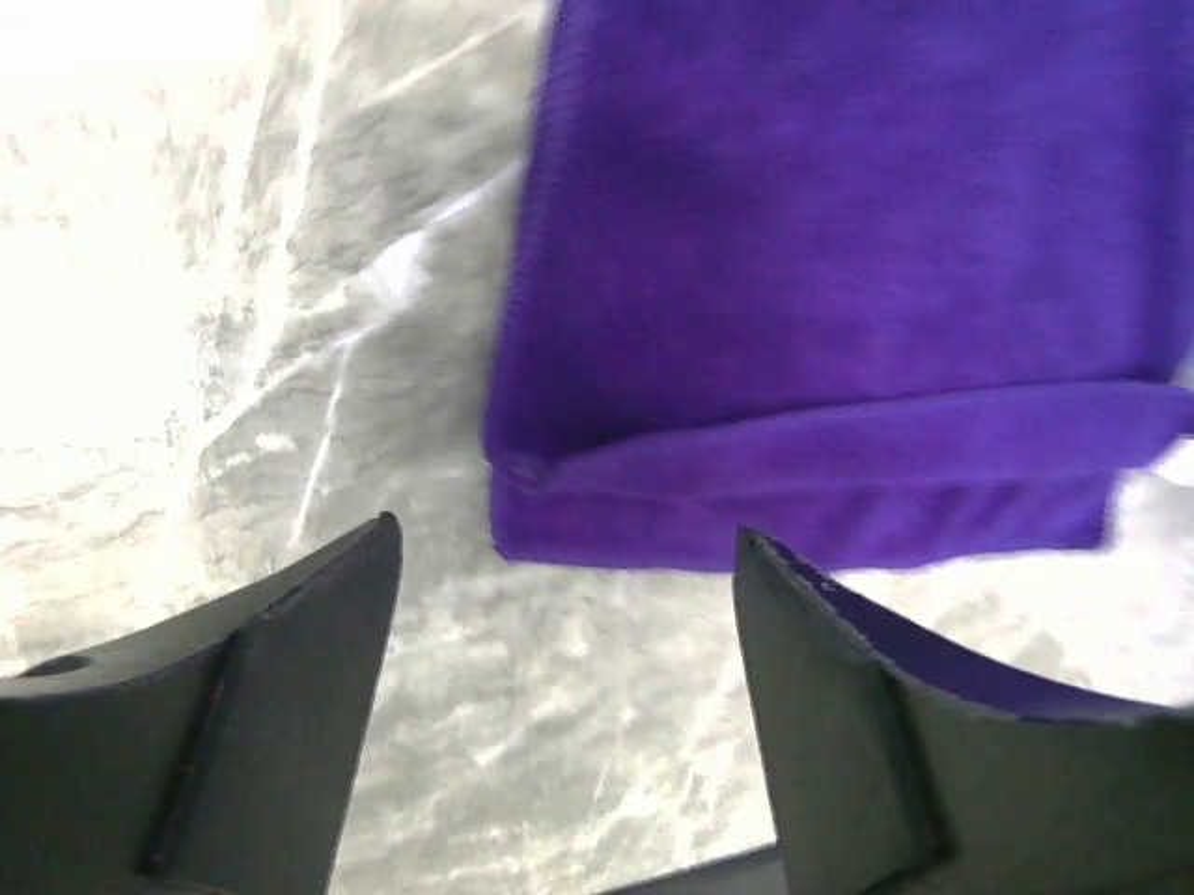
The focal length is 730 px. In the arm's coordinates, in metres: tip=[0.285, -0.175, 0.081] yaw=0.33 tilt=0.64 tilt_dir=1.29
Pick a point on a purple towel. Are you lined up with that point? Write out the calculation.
Purple towel: pixel (851, 299)
Spot straight below the gripper: (489, 442)
Error right in the picture ≈ 0.113 m
Error up in the picture ≈ 0.034 m
Picture right, in the arm's axes = (cos(yaw), sin(yaw)) = (cos(0.33), sin(0.33)) = (0.946, 0.324)
Picture up, in the arm's axes = (-sin(yaw), cos(yaw)) = (-0.324, 0.946)
Move = error right · picture right + error up · picture up = 0.113 · (0.946, 0.324) + 0.034 · (-0.324, 0.946) = (0.096, 0.069) m
New position = tip + move = (0.285, -0.175) + (0.096, 0.069) = (0.381, -0.106) m
Distance to move = √(0.096² + 0.069²) = 0.118 m
Lined up (within 0.02 m)? 0.118 ≥ 0.02, so no
